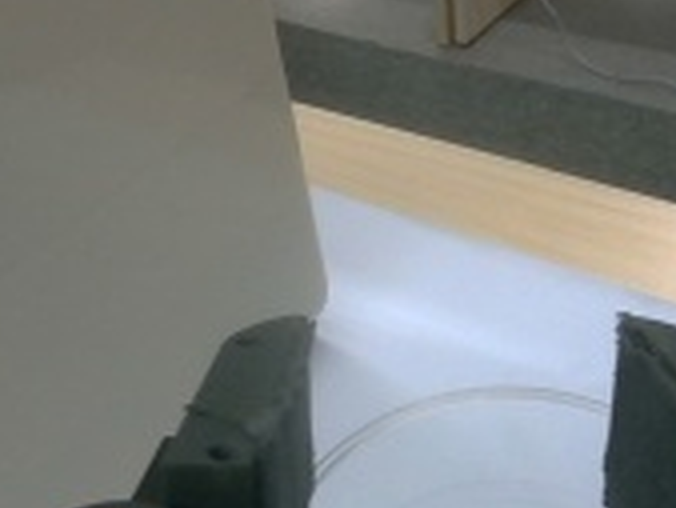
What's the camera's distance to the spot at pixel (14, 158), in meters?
0.166 meters
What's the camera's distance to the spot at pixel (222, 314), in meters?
0.230 meters
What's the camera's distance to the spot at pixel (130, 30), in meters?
0.178 meters
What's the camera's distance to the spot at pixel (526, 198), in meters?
0.360 meters
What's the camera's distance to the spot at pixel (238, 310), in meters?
0.235 meters
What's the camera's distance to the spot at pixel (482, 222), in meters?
0.350 meters
